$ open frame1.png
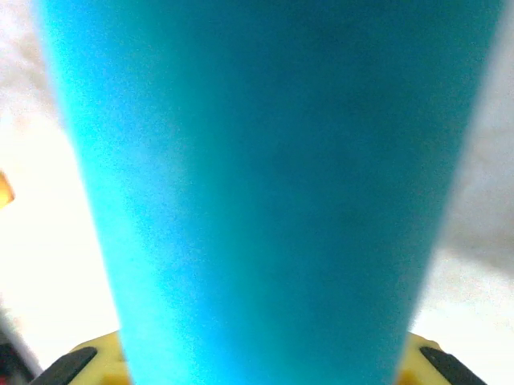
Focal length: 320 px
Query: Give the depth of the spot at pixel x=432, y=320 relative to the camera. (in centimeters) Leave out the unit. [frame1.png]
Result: 12.2
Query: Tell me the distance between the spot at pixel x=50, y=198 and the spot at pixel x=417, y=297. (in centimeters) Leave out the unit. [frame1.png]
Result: 29.5
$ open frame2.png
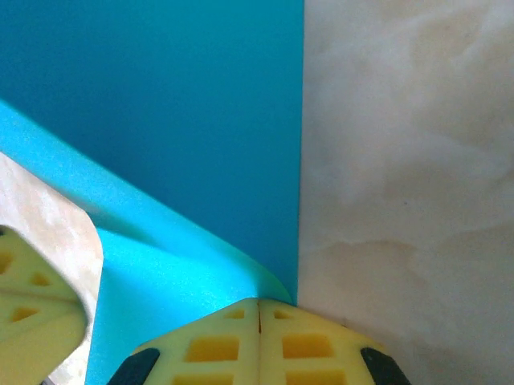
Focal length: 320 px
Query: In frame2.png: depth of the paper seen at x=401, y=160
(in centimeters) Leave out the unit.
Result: 5.8
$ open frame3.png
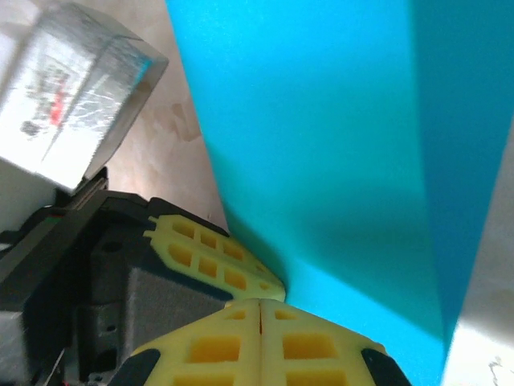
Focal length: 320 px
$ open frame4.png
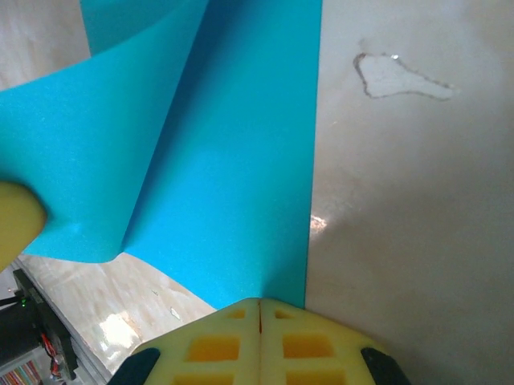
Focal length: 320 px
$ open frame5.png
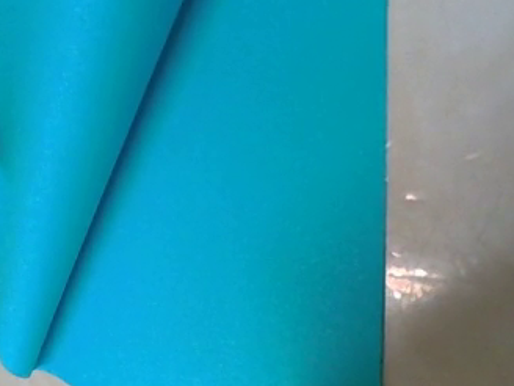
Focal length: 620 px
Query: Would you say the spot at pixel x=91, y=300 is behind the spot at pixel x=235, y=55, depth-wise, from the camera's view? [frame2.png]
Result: yes
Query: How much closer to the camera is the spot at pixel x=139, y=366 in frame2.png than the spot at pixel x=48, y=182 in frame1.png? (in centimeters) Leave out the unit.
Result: 22.2
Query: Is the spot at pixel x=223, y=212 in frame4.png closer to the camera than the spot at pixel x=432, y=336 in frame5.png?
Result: no
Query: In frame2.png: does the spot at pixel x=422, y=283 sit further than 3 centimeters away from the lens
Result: yes
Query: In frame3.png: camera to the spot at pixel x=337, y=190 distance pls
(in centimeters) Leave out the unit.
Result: 10.9
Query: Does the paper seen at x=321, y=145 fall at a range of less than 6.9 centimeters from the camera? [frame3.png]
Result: no
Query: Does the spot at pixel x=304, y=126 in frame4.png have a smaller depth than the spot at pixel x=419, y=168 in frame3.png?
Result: yes
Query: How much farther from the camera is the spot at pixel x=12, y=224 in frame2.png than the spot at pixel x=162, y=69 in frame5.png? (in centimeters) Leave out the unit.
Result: 13.2
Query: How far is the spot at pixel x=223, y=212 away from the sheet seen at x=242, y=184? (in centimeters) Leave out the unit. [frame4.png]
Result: 1.3
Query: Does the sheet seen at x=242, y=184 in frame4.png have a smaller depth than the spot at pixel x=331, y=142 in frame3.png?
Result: yes
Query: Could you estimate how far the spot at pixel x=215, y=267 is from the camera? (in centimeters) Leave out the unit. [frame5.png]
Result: 9.2
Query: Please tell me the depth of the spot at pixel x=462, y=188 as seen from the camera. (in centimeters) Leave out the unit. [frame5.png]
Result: 6.1
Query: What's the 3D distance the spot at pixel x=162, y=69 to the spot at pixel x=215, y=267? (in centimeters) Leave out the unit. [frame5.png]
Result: 2.9
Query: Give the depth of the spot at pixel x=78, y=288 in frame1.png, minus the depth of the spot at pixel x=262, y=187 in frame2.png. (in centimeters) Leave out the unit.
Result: 19.1
